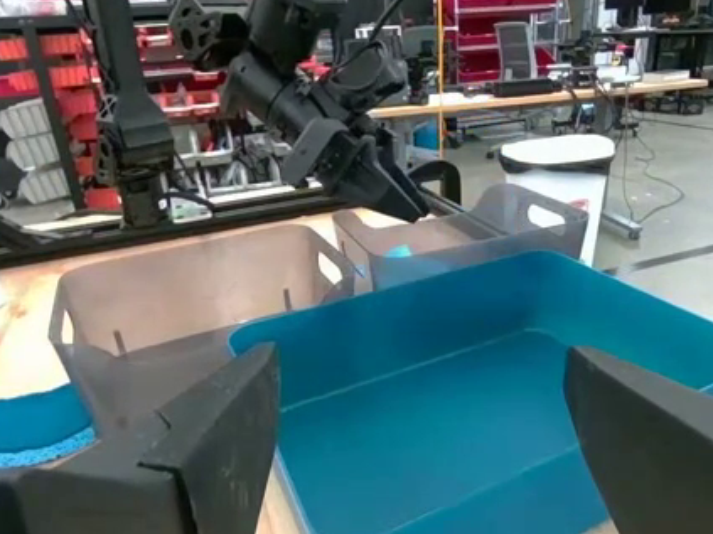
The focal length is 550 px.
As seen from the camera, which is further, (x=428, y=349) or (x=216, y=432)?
(x=428, y=349)

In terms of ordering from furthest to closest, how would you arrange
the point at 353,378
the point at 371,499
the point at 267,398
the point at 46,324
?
the point at 46,324 → the point at 353,378 → the point at 371,499 → the point at 267,398

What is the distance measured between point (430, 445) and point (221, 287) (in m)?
0.24

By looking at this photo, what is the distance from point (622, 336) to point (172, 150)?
564mm

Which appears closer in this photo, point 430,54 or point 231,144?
point 231,144

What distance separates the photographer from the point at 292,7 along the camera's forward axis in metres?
0.41

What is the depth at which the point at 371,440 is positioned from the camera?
33.5 cm

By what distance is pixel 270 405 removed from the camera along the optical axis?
9.6cm

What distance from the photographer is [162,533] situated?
57 millimetres

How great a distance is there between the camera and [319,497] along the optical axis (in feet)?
0.97

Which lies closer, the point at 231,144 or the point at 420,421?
the point at 420,421

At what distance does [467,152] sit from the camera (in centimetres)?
429.4

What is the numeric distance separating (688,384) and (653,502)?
280mm

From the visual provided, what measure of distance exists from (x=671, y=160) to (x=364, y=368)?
433.1cm

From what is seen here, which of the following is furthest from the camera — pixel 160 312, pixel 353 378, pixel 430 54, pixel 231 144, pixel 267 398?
pixel 430 54

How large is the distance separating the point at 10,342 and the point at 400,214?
36.3cm

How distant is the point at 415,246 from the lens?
0.53 m

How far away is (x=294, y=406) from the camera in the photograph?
1.223ft

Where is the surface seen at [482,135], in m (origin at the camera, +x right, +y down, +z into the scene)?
(1.051, -1.086, 4.493)

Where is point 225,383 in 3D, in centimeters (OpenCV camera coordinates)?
(-2.0, 1.8, 8.5)

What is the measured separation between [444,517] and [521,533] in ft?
0.18

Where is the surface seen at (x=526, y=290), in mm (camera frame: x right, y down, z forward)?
(134, 19, 423)

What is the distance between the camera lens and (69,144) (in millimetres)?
2486
